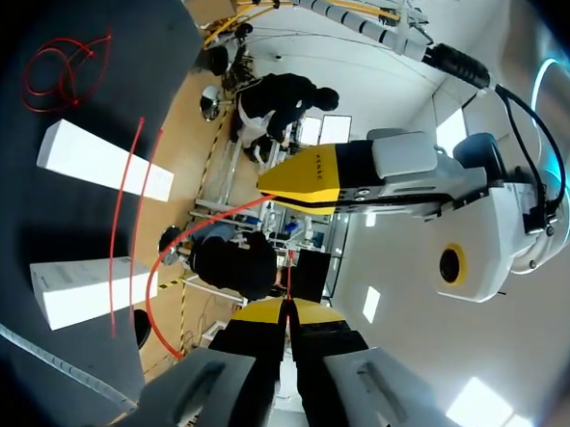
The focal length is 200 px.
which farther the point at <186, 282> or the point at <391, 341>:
the point at <391, 341>
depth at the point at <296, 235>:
3.16 m
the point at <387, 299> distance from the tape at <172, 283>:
2.94 m
